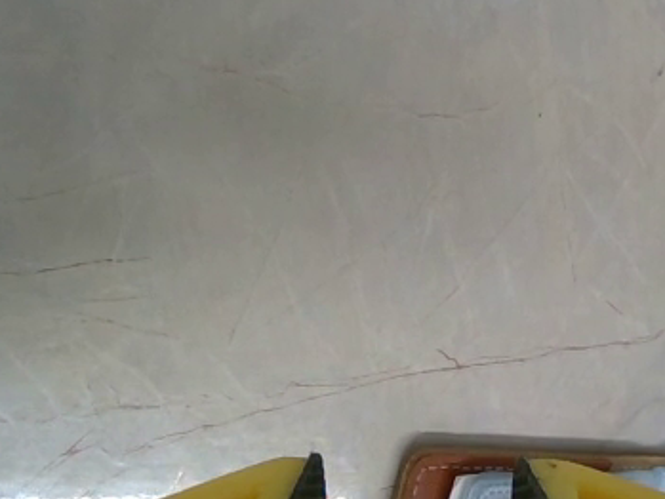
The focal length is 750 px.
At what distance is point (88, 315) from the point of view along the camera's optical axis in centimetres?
12.7

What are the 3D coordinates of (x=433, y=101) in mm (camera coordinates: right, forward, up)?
(20, 143, 29)

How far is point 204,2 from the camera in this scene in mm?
123

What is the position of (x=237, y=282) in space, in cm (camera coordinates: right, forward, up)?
(-1.7, 13.6, -0.6)

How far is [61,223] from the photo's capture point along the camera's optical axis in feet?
0.401

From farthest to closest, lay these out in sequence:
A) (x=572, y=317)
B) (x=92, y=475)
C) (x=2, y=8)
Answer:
1. (x=572, y=317)
2. (x=92, y=475)
3. (x=2, y=8)

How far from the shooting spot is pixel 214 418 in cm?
14.0

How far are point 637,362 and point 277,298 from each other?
98 mm

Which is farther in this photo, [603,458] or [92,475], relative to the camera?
[603,458]

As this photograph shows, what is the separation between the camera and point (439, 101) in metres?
0.144

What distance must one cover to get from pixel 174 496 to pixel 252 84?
0.072 m

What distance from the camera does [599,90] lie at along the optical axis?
0.159m

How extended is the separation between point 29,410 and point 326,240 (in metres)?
0.057

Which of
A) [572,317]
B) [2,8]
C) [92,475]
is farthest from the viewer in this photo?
[572,317]

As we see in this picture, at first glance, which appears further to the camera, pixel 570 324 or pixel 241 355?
pixel 570 324

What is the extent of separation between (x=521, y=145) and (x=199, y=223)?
0.069 meters

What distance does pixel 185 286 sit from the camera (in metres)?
0.132

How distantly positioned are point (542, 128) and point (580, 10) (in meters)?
0.027

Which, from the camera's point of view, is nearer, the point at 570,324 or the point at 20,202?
the point at 20,202

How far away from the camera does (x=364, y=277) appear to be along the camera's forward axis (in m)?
0.146

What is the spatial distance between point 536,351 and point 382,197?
55 mm

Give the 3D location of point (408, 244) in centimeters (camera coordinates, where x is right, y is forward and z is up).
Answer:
(1.5, 14.8, 0.1)

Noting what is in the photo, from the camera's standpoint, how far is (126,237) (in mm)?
127
